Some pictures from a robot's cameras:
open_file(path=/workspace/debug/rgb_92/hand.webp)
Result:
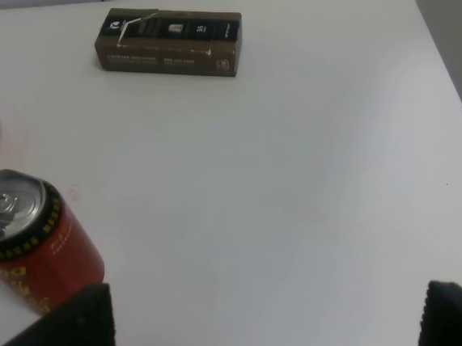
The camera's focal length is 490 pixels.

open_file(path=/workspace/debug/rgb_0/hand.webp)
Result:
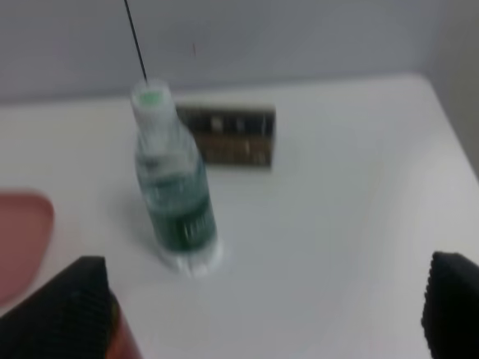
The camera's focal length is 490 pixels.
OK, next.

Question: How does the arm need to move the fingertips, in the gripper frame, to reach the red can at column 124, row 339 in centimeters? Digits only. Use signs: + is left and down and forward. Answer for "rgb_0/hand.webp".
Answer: 10.6, 18.8, 19.7

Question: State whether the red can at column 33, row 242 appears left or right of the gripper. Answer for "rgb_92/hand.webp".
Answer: left

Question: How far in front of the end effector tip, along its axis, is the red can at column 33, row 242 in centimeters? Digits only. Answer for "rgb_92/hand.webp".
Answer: 17.3

